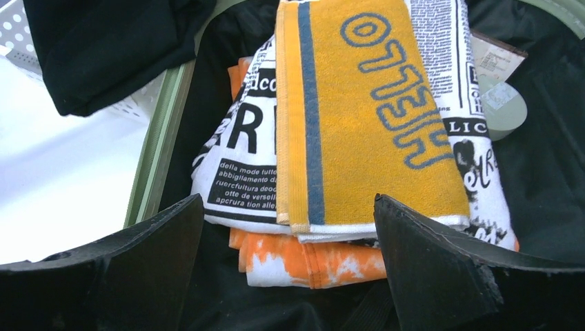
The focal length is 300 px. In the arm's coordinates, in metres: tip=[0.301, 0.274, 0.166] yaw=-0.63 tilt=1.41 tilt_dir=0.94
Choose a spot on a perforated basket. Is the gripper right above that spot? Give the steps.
Perforated basket: at (134, 107)
Spot straight below the gripper: (288, 248)
Offset right in the picture ~ -0.190 m
Offset up in the picture ~ 0.187 m
Picture right, in the arm's axes = (cos(yaw), sin(yaw)) = (cos(-0.63), sin(-0.63)) = (0.808, -0.589)
Picture up, in the arm's axes = (-sin(yaw), cos(yaw)) = (0.589, 0.808)
Move = offset right * picture right + offset up * picture up = -0.190 * (0.808, -0.589) + 0.187 * (0.589, 0.808) = (-0.043, 0.263) m
Goal = tip + move = (0.301, 0.274) + (-0.043, 0.263) = (0.258, 0.537) m
Length of the move = sqrt((-0.043)**2 + 0.263**2) = 0.266 m
Lined up (within 0.02 m)? 0.266 >= 0.02, so no
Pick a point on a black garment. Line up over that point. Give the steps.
Black garment: at (108, 41)
Spot straight below the gripper: (288, 248)
Offset right in the picture ~ -0.152 m
Offset up in the picture ~ 0.155 m
Picture right, in the arm's axes = (cos(yaw), sin(yaw)) = (cos(-0.63), sin(-0.63)) = (0.808, -0.589)
Picture up, in the arm's axes = (-sin(yaw), cos(yaw)) = (0.589, 0.808)
Move = offset right * picture right + offset up * picture up = -0.152 * (0.808, -0.589) + 0.155 * (0.589, 0.808) = (-0.032, 0.215) m
Goal = tip + move = (0.301, 0.274) + (-0.032, 0.215) = (0.269, 0.489) m
Length of the move = sqrt((-0.032)**2 + 0.215**2) = 0.217 m
Lined up before moving (within 0.02 m)? 0.217 >= 0.02, so no
